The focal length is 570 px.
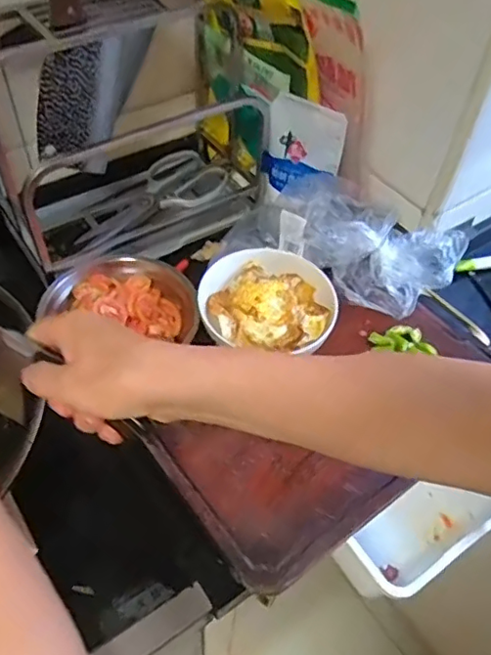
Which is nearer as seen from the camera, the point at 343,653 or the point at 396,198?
the point at 396,198

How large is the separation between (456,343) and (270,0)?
1.477 feet

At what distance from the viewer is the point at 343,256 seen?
720 millimetres

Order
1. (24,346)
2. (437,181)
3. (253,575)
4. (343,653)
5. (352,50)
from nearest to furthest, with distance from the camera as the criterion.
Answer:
(24,346) → (253,575) → (352,50) → (437,181) → (343,653)

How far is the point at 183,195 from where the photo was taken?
782mm

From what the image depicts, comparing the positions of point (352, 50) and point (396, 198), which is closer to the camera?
point (352, 50)

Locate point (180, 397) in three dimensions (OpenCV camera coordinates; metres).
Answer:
(-0.038, 0.041, 0.333)

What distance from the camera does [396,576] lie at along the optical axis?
0.686 metres

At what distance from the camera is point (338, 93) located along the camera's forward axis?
697 mm

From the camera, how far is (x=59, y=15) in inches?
23.69

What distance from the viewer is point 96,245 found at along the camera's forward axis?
70.6cm

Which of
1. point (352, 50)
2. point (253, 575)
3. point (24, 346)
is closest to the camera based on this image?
point (24, 346)

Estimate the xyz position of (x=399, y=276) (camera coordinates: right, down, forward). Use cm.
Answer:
(18.8, -6.2, 70.4)

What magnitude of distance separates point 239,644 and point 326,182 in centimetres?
95.8

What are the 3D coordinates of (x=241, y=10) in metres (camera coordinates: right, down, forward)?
(-0.005, -0.387, 0.718)

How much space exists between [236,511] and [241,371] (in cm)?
26.3

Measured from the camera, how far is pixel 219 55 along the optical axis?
0.791 meters

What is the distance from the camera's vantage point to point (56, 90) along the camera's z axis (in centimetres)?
65.2

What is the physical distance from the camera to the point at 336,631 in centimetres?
122.0

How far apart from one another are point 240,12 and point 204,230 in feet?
0.877

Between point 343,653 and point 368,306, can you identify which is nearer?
point 368,306

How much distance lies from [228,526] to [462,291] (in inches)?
17.68

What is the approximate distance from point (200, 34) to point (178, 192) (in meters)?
0.208
